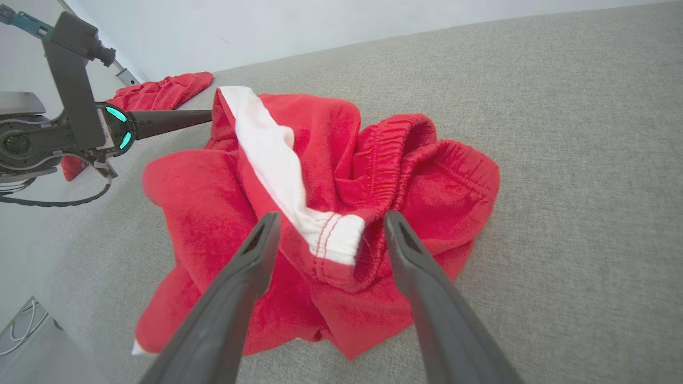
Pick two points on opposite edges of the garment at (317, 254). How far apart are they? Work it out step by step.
Real span ≈ 12.5 cm
Edge pixels: (313, 340), (325, 98)
Apparent span = √((325 - 313)² + (340 - 98)²) = 242 px
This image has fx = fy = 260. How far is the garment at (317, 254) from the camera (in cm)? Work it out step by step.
Depth = focal length × real span / apparent span = 260 × 12.5 / 242 = 13.4 cm
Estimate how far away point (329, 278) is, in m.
0.102
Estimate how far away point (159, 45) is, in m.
0.758
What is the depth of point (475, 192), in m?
0.118
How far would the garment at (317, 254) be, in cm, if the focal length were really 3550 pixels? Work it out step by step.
Depth = focal length × real span / apparent span = 3550 × 12.5 / 242 = 183.4 cm
